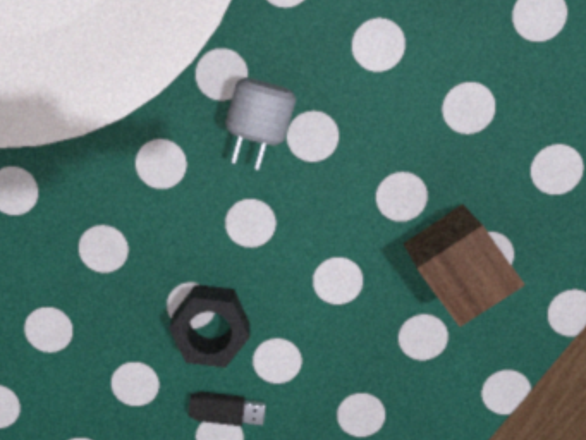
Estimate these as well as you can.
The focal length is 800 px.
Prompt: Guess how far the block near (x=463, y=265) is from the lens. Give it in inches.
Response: approx. 16.4 inches

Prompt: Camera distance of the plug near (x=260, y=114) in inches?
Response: approx. 15.8 inches

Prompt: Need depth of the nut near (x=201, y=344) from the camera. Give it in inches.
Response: approx. 17.9 inches

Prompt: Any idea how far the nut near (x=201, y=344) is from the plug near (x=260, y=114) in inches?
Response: approx. 5.5 inches

